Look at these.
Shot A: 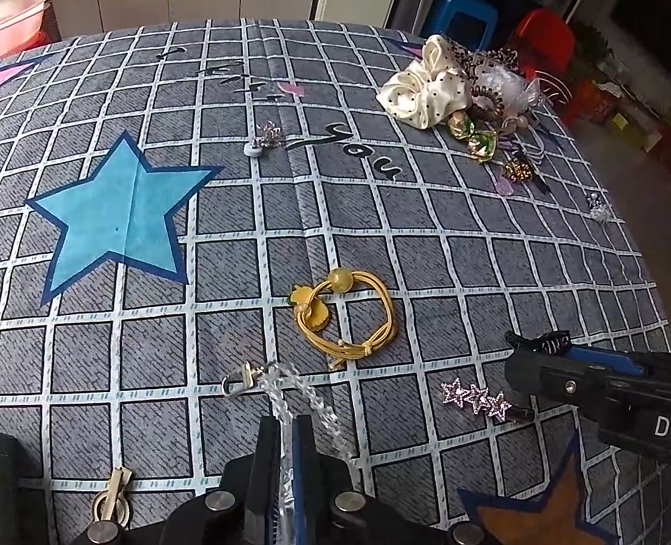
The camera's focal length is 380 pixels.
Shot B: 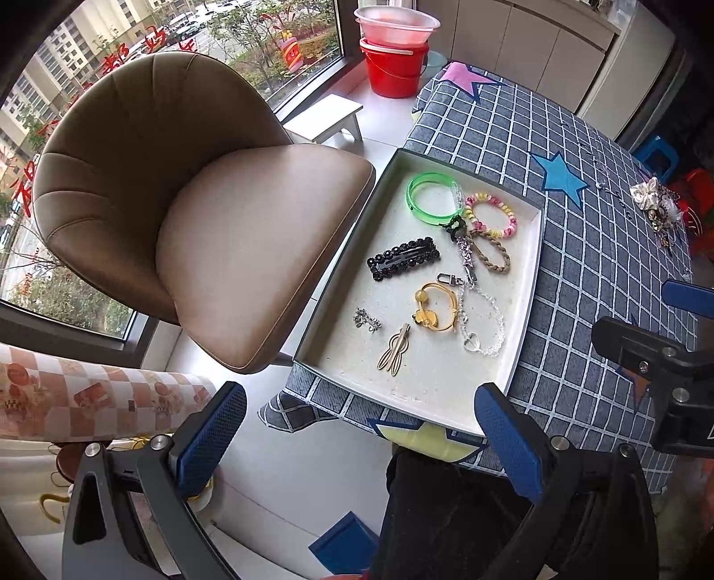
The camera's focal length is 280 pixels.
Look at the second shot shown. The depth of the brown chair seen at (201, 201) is 51 cm.
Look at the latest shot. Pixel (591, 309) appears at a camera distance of 28 cm.
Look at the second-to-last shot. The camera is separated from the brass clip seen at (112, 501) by 12 cm.
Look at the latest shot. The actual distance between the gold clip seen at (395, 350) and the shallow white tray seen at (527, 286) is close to 17 cm.
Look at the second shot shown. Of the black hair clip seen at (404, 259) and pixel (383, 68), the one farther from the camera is pixel (383, 68).
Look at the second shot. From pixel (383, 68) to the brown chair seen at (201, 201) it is 110 cm.
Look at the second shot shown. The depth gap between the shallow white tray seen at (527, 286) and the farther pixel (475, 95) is 11 cm.
